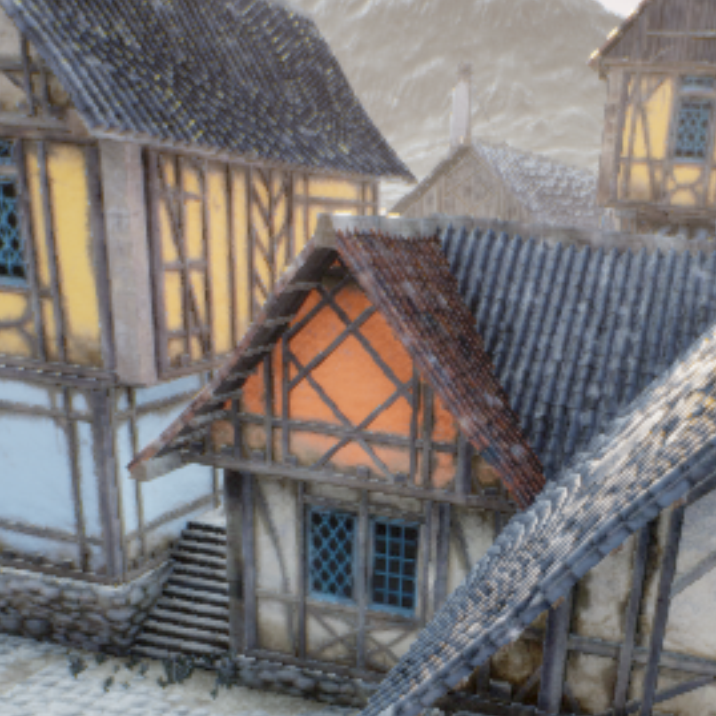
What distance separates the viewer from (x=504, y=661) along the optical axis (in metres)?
5.24

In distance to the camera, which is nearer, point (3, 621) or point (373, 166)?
point (3, 621)

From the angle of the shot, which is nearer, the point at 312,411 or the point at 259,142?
the point at 312,411

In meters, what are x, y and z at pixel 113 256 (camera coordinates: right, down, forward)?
(-2.93, -1.12, 12.19)

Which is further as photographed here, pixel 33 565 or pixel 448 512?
pixel 33 565

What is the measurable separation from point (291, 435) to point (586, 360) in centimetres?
370

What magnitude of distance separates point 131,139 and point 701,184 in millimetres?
13443

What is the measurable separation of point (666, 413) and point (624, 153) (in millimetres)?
16255

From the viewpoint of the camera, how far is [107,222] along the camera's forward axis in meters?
12.1

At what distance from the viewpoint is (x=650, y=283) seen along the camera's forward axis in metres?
10.7

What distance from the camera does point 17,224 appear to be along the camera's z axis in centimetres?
1268

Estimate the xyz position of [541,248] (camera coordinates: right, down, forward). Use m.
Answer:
(2.47, -1.39, 11.47)

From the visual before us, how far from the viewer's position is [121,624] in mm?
12741

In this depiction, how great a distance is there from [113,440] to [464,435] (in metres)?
5.71

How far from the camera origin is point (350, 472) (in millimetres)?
10381

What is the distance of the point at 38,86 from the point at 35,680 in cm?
757

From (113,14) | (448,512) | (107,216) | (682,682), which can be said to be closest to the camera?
(682,682)

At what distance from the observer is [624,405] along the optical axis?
9944 mm

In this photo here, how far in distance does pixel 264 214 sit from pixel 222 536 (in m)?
5.14

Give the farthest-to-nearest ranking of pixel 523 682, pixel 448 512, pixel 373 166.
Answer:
1. pixel 373 166
2. pixel 448 512
3. pixel 523 682

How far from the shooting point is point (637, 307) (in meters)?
10.6

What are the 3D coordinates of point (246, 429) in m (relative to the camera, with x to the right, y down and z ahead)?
(-1.27, 0.94, 10.86)

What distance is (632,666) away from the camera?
4874 millimetres
